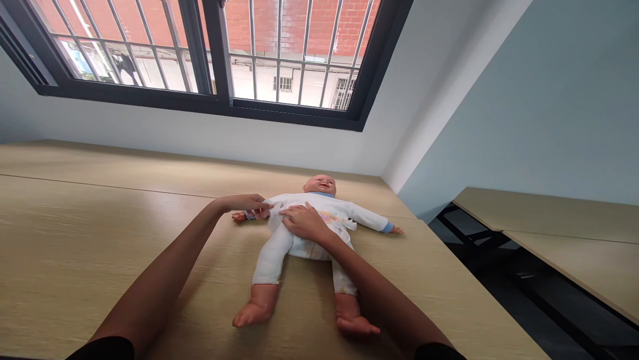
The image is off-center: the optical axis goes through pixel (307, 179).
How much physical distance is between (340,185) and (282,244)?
50.0 centimetres

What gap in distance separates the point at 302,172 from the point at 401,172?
1.465 ft

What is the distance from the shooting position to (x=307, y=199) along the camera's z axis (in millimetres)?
480

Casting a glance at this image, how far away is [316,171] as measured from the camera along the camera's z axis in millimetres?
835

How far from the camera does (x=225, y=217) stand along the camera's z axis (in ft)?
1.547

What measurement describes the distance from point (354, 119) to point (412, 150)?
0.302 meters

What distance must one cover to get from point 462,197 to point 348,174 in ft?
1.677

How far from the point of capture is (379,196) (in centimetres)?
70.7

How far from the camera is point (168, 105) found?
659 millimetres

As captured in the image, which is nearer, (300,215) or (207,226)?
(207,226)

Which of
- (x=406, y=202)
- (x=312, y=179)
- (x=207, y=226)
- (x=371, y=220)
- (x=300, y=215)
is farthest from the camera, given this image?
(x=406, y=202)

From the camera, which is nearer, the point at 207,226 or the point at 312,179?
the point at 207,226

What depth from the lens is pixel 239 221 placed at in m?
0.454

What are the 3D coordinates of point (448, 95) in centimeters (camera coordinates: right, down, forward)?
(45.8, -36.1, 53.3)

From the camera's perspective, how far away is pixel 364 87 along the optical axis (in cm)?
65.2

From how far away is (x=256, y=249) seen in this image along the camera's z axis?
1.257ft

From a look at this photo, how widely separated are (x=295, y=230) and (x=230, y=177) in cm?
45.2

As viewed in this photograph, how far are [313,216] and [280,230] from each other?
0.272ft

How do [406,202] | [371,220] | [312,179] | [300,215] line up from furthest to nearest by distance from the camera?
[406,202]
[312,179]
[371,220]
[300,215]

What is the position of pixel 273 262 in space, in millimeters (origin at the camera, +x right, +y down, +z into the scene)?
(-64, 205, 300)

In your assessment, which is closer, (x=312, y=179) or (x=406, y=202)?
(x=312, y=179)

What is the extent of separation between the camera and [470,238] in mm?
783

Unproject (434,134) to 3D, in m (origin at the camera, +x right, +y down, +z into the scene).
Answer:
(0.439, -0.206, 0.570)
